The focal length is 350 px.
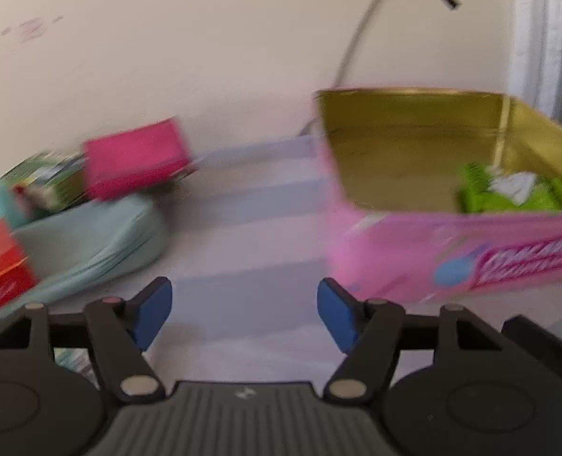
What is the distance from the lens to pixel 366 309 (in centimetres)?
10.8

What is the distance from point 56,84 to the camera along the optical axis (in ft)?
1.175

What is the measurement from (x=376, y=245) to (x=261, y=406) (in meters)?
0.165

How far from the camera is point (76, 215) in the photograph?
280 mm

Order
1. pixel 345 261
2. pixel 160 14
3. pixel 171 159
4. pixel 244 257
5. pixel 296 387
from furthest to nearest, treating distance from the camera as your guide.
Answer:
pixel 160 14 → pixel 171 159 → pixel 244 257 → pixel 345 261 → pixel 296 387

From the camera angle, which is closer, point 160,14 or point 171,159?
point 171,159

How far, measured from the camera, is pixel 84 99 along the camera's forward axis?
1.250 feet

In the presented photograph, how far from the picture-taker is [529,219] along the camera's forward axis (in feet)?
0.632

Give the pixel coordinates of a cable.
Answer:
[351,46]

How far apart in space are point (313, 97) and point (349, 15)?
12.7 cm

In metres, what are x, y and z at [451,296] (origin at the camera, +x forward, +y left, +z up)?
(0.231, -0.123, -0.050)

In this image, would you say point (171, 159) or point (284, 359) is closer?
point (284, 359)

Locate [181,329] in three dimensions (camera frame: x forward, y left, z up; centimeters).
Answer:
(22.1, 6.5, -6.8)

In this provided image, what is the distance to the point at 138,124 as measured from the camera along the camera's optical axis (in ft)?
1.384

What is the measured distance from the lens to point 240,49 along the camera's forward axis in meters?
0.400

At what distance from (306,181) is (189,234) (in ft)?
0.452

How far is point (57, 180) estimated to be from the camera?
0.290 m

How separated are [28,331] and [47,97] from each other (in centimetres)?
41.9
